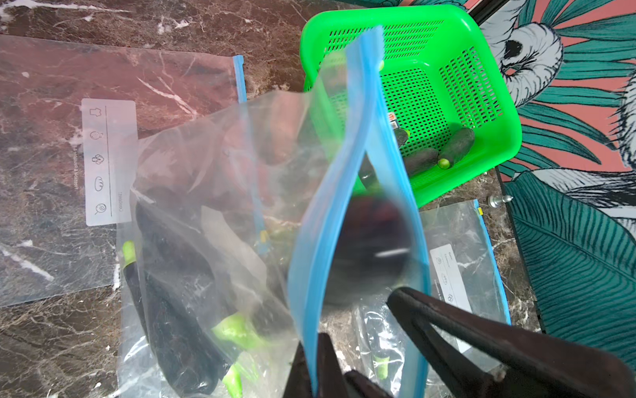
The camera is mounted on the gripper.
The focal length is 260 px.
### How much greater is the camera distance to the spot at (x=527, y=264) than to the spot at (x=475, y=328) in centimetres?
52.2

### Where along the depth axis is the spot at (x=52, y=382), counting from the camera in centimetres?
24.7

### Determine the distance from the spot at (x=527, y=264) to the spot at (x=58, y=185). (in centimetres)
84.3

